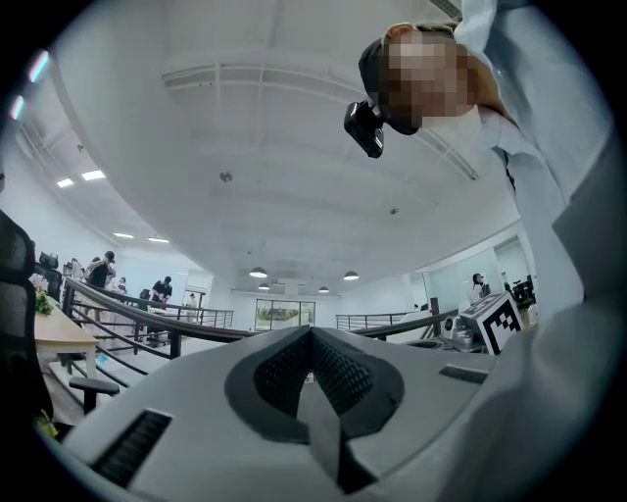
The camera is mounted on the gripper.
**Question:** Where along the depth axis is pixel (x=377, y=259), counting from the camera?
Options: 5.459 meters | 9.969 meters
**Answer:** 5.459 meters

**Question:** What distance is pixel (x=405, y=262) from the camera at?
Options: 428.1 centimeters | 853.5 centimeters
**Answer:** 428.1 centimeters

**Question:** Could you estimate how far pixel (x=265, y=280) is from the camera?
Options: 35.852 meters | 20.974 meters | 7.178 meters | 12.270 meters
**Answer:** 7.178 meters

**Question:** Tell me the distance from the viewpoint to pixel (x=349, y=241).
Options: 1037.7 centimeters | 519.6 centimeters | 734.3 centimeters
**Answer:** 519.6 centimeters

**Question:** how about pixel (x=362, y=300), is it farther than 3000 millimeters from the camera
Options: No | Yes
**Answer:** Yes

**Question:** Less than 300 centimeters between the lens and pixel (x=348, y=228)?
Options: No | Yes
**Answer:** No

